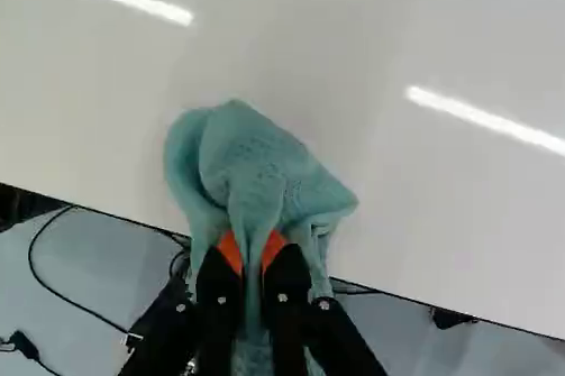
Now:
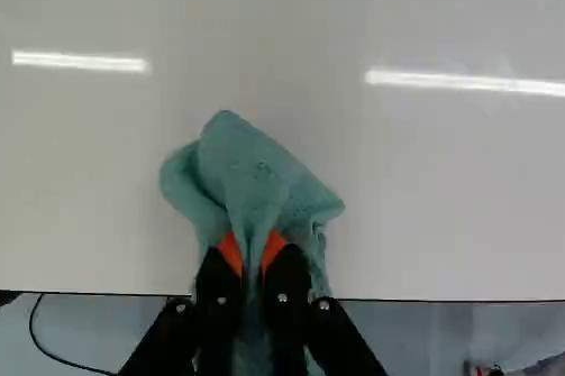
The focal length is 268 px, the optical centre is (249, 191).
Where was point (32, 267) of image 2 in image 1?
[128, 189]
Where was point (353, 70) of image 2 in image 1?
[544, 64]
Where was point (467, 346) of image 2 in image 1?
out of view
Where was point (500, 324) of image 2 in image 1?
[487, 364]
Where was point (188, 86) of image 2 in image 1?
[362, 27]
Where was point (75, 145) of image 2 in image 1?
[214, 60]
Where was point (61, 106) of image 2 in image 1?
[209, 9]
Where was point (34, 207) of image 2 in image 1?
[148, 120]
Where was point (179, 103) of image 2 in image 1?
[347, 44]
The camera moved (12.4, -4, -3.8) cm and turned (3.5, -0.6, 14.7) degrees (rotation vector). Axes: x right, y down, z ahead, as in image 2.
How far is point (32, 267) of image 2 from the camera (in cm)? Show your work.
Same point in image 1: (128, 189)
Lens distortion: small
Without the rotation = (128, 189) rotated by (-3.5, 0.6, -14.7) degrees = (136, 236)
Disparity in x = 136 - 32 = 104 px
Pixels from centre = 136 - 249 = -113 px
Depth = (focal length · move right - pixels from centre · move ahead) / disparity = (268 · 12.4 - (-113) · (-3.8)) / 104 = (3323.2 - 429.4) / 104 = 2893.8 / 104 = 27.8 cm
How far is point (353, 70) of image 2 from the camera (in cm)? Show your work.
Same point in image 1: (544, 64)
Lens distortion: too large to triangulate
Depth ≈ 27.3 cm
